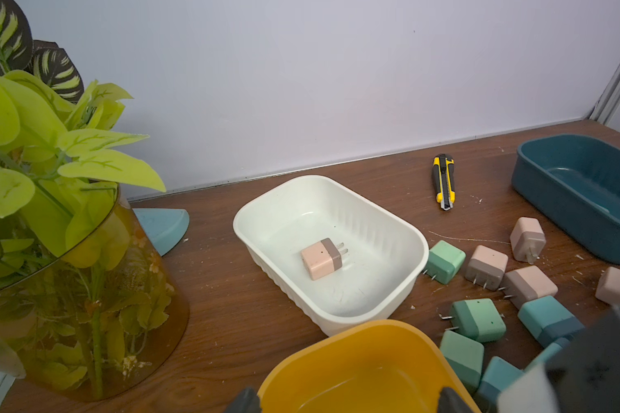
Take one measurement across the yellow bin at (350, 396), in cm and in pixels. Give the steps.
Physical size ~ 16.2 cm
Edges: (259, 390), (465, 390)
Apparent size = 465 - 259 = 206 px
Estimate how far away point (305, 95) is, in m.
0.522
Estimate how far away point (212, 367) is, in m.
0.299
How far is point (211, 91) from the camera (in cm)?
47.7
